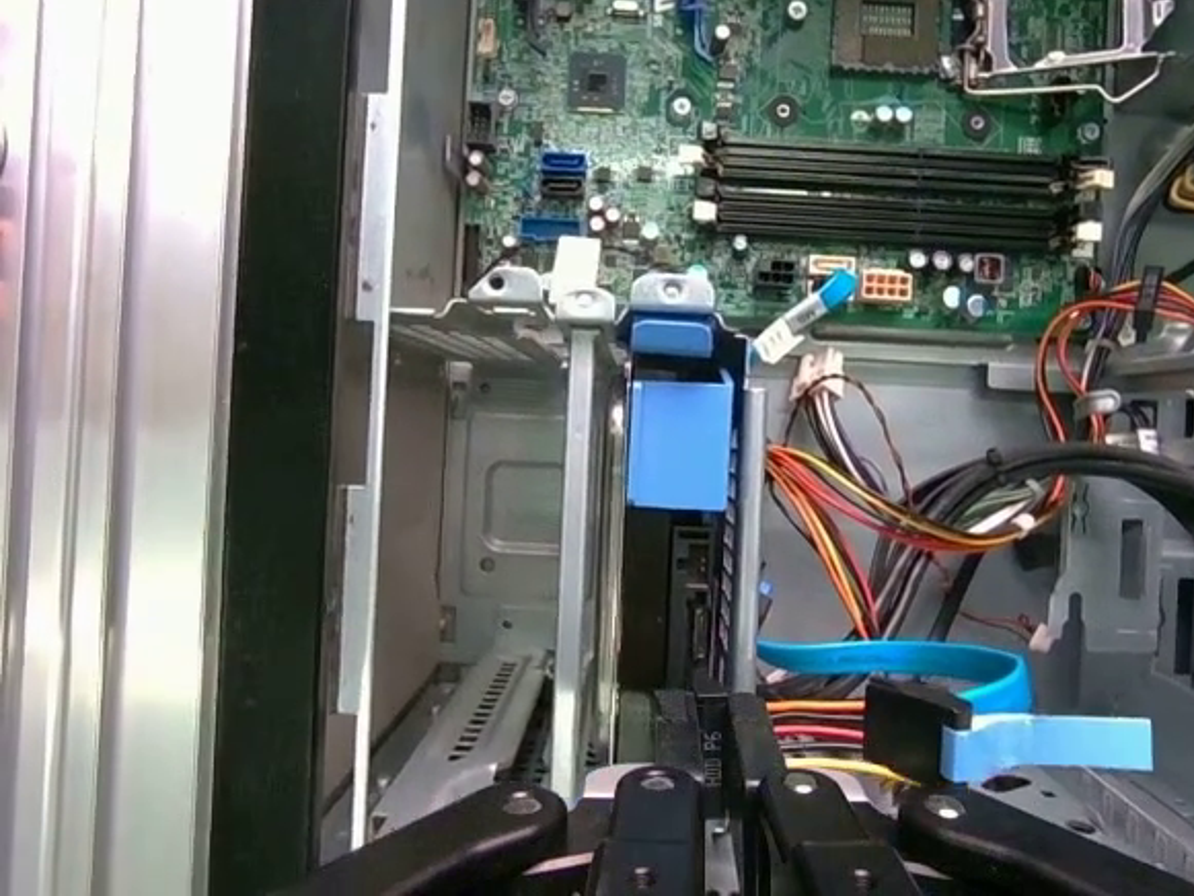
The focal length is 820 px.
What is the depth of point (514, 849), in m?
0.099
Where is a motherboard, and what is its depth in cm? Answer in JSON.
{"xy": [720, 93], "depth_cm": 30.9}
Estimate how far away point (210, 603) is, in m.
0.323
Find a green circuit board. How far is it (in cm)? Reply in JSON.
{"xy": [609, 83], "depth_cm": 30.7}
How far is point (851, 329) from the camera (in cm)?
31.4
